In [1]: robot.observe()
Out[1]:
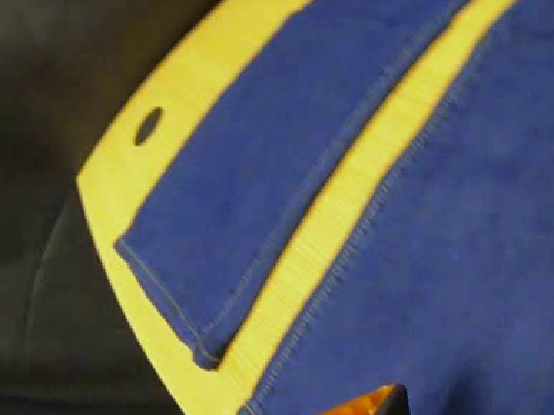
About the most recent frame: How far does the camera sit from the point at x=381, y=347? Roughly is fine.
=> about 21 cm
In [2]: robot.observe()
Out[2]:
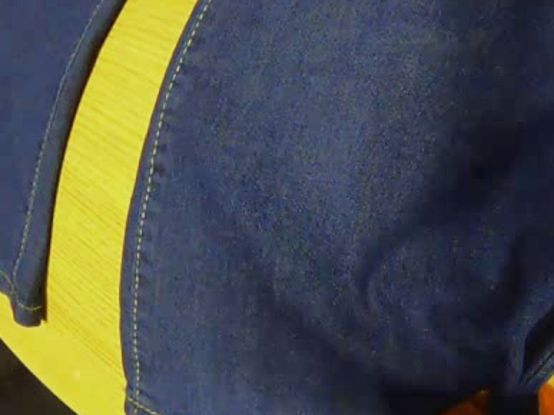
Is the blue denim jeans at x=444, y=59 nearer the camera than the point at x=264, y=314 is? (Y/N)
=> Y
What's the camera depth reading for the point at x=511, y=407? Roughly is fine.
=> about 10 cm
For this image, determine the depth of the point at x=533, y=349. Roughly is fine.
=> about 10 cm
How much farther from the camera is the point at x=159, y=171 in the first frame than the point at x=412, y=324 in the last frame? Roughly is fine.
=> 32 cm
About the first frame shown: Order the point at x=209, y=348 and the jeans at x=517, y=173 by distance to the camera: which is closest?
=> the jeans at x=517, y=173
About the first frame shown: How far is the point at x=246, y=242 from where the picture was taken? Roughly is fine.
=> about 30 cm
